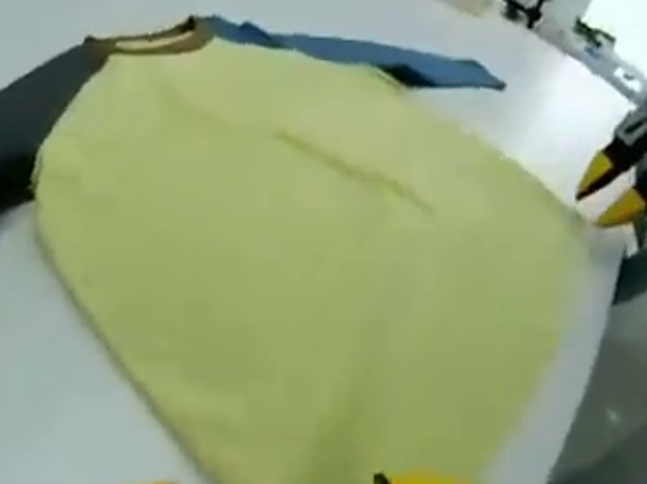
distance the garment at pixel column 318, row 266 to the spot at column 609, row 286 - 25.3 cm
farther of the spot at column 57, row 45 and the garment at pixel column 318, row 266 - The spot at column 57, row 45
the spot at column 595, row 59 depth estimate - 274.8 cm
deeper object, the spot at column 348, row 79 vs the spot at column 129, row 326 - The spot at column 348, row 79
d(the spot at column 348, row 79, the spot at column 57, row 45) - 29.3 cm
